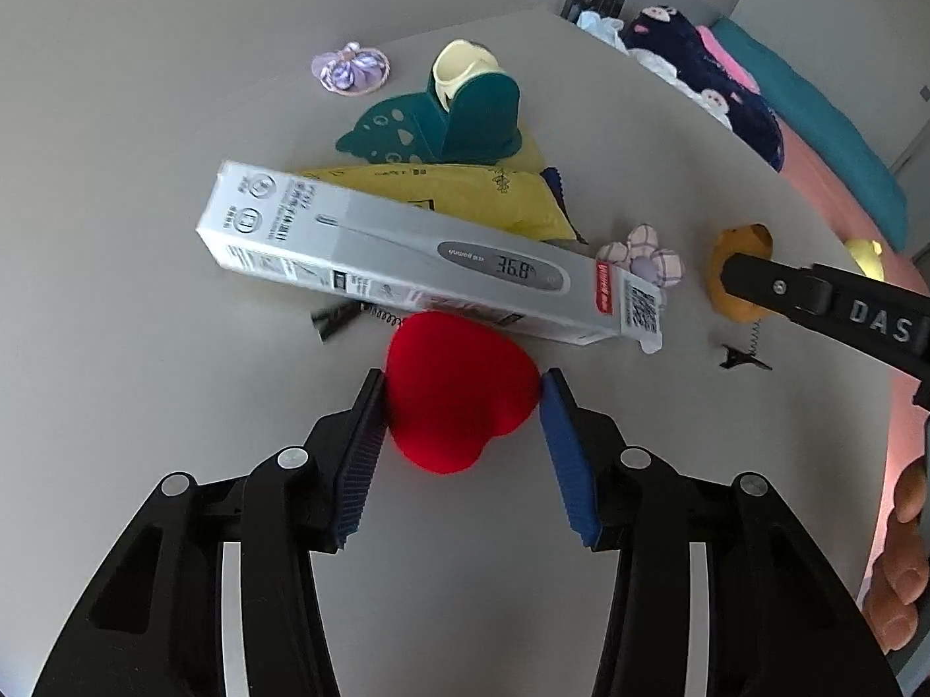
If you read the photo like a line of English text, does the plaid flower located at <646, 260> come after or before the middle? Answer: after
If the aim is to nudge the purple bow so it ends up further from the plaid flower located at <646, 260>, should the gripper contact the purple bow on its left or right side from the camera's perspective? Answer: right
Tearing strips off a print of this image starting at its bottom, which of the yellow packet located at <458, 194> or the purple bow is torn away first? Answer: the yellow packet
